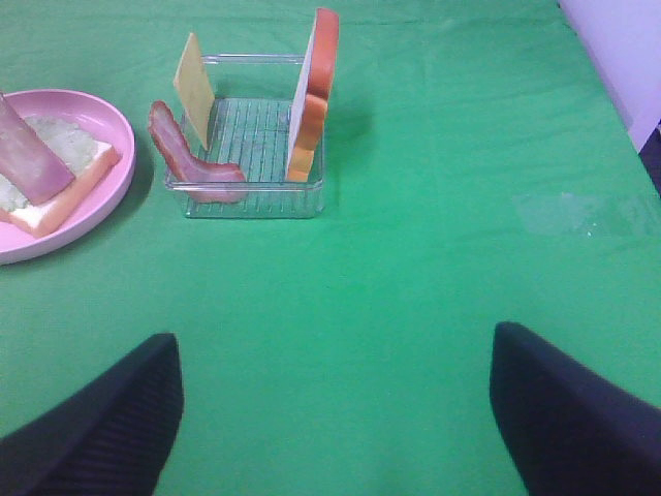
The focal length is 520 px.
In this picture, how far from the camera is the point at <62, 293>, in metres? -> 0.403 m from the camera.
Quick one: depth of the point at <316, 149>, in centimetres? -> Around 49.6 cm.
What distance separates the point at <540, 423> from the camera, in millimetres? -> I'd estimate 97 mm.
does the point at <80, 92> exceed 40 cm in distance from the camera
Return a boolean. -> True
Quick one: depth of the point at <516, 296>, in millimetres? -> Depth: 409 mm.
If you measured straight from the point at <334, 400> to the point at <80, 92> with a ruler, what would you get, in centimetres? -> I get 39.4 cm.
